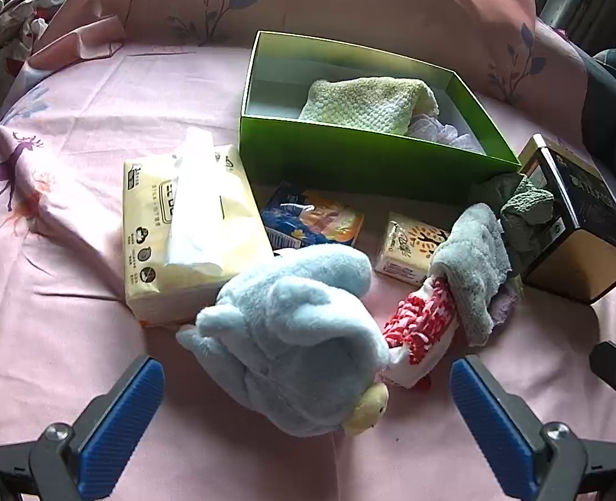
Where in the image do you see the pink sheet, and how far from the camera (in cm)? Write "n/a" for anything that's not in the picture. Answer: (x=31, y=314), 18 centimetres
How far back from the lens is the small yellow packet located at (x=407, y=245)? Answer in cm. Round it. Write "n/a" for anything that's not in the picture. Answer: about 26 centimetres
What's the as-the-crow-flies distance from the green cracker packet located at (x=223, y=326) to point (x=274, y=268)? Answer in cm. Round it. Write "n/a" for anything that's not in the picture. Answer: n/a
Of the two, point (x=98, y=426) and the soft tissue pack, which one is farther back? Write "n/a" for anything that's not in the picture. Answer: the soft tissue pack
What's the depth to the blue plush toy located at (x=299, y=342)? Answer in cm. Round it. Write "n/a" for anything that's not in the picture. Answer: about 14 centimetres
